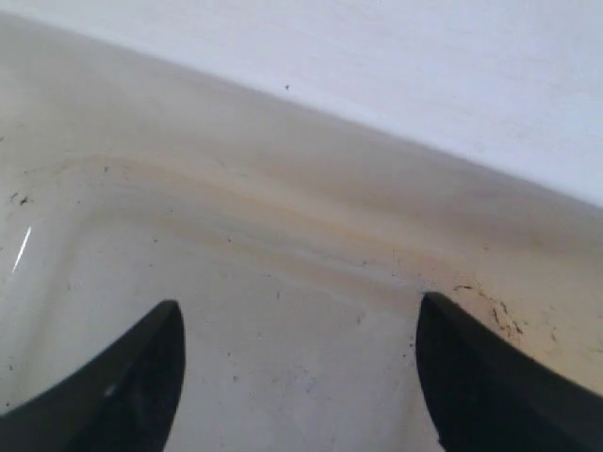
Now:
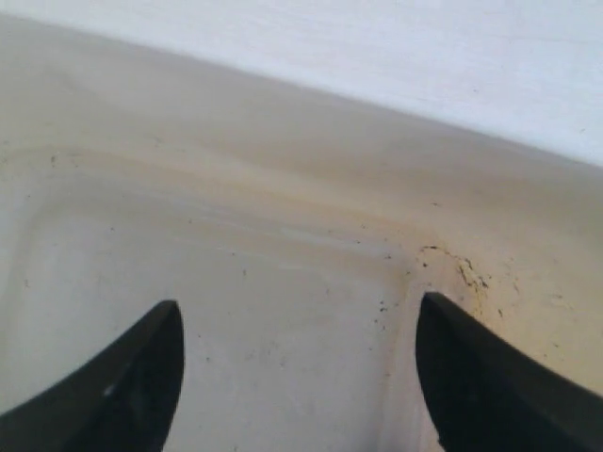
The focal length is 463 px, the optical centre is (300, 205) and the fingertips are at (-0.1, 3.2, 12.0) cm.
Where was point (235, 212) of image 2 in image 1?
[274, 235]
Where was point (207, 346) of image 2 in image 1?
[235, 364]
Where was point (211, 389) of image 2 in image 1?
[235, 408]
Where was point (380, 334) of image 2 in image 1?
[407, 369]
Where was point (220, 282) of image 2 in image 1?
[251, 302]
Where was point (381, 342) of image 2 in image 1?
[407, 377]
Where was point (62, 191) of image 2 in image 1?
[111, 200]
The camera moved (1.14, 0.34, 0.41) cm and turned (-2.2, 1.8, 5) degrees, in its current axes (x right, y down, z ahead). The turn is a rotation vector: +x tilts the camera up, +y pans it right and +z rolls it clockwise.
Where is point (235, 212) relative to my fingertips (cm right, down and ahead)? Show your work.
Match in image 1: (274, 235)
Lens distortion: small
With the camera's turn undone = (274, 235) rotated by (2.2, -1.8, -5) degrees = (261, 220)
Disparity in x = 261 − 235 = 26 px
Pixels from centre = 261 − 300 = -39 px
Depth = (focal length × move right − pixels from centre × move ahead) / disparity = (463 × 1.14 − (-39) × 0.41) / 26 = (527.82 − (-15.99)) / 26 = 543.81 / 26 = 20.9 cm
Right of the camera = (x − centre x) × depth / focal length = (235 − 300) × 20.9 / 463 = -2.9 cm
Down from the camera = (y − centre y) × depth / focal length = (212 − 205) × 20.9 / 463 = 0.3 cm
Offset = (right, down, depth) − fingertips = (-2.9, 0.3, 20.9) − (-0.1, 3.2, 12.0) = (-2.8, -2.9, 8.9) cm
Would closing now pinch that exact spot? no
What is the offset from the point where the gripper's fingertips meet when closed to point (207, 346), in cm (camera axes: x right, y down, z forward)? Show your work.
Match in image 1: (235, 364)
Lens distortion: small
With the camera's turn undone = (235, 364) rotated by (2.2, -1.8, -5) degrees = (234, 351)
Disparity in x = 234 − 207 = 27 px
Pixels from centre = 234 − 300 = -66 px
Depth = (focal length × move right − pixels from centre × move ahead) / disparity = (463 × 1.14 − (-66) × 0.41) / 27 = (527.82 − (-27.06)) / 27 = 554.88 / 27 = 20.6 cm
Right of the camera = (x − centre x) × depth / focal length = (207 − 300) × 20.6 / 463 = -4.1 cm
Down from the camera = (y − centre y) × depth / focal length = (346 − 205) × 20.6 / 463 = 6.3 cm
Offset = (right, down, depth) − fingertips = (-4.1, 6.3, 20.6) − (-0.1, 3.2, 12.0) = (-4.0, 3.1, 8.6) cm
Would closing now pinch that exact spot? no
